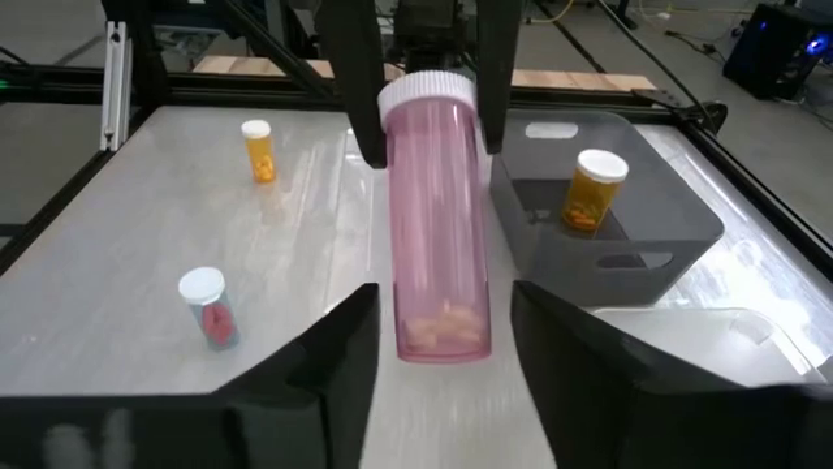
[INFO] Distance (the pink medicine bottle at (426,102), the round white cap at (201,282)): 229mm
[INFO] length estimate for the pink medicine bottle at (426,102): 63mm
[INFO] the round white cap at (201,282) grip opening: 28mm
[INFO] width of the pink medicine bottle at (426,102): 20mm
